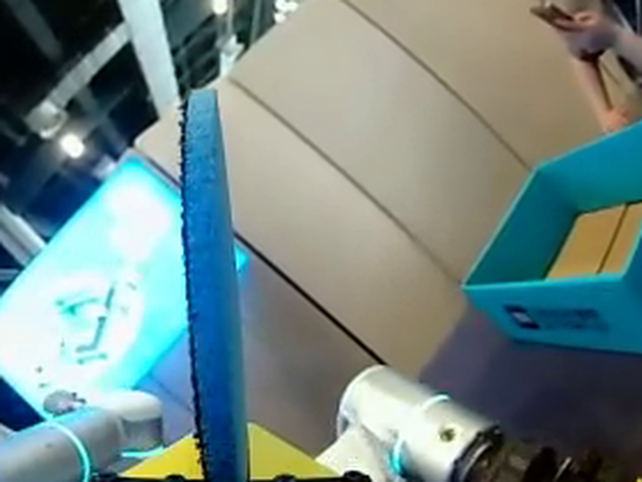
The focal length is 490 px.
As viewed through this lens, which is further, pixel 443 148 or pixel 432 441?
pixel 443 148

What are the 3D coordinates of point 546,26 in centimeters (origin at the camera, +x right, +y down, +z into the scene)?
(135.7, -121.4, 239.2)

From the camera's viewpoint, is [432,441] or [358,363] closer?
[432,441]

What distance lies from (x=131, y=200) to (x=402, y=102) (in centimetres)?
147.0

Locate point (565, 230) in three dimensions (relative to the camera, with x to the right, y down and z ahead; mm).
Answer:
(480, -21, 859)

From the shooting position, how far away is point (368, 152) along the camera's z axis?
240.0 centimetres

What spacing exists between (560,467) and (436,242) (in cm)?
209.1

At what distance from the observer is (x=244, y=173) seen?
2129mm

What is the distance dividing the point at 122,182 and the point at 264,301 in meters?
0.772

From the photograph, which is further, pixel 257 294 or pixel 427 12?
pixel 427 12

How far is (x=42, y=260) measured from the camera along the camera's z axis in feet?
5.442

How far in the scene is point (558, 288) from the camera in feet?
1.825

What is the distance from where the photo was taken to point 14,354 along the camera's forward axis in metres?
1.570

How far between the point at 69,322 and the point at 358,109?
169.8cm

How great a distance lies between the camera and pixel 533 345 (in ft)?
2.403

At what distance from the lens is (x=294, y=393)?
206.1 centimetres

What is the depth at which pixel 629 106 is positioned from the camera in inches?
48.81

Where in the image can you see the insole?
(214, 372)
